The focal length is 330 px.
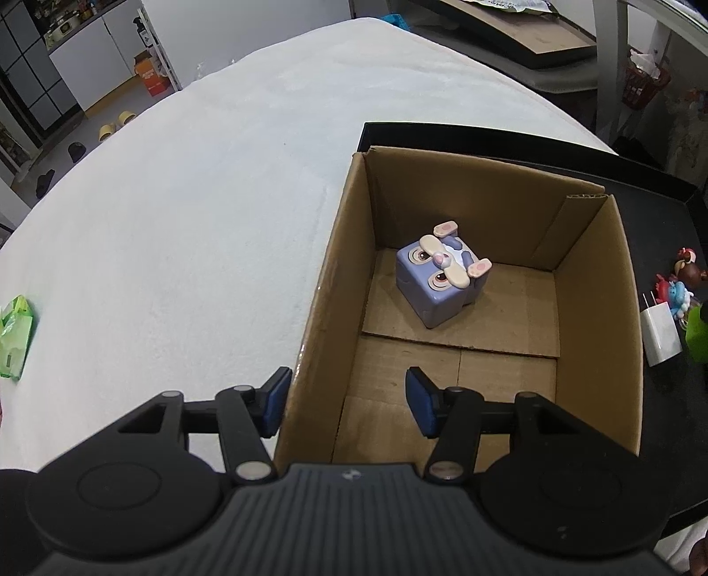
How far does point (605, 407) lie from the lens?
0.124m

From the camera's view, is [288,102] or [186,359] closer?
[186,359]

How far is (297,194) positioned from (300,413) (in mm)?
221

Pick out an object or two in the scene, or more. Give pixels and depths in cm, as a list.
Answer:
- white-covered bench (177, 200): 31.7 cm
- cardboard box (589, 355): 15.0 cm

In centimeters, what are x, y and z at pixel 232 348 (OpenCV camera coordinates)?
(-8.6, 3.9, 23.1)

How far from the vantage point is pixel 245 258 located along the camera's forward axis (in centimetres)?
26.5

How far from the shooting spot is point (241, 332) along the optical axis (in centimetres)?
23.5

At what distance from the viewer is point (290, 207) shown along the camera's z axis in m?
0.284

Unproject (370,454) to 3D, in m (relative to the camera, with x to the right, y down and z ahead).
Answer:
(0.013, 0.096, 0.181)

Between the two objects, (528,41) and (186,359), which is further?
(528,41)

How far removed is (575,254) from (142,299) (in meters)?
0.354

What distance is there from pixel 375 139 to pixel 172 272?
22.7 centimetres

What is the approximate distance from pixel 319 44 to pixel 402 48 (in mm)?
151

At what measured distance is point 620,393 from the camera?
0.114 metres

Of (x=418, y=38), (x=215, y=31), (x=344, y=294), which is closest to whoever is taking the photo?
(x=344, y=294)

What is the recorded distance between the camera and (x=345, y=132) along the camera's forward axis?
324 millimetres

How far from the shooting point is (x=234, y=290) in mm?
252

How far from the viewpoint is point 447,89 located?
0.345 meters
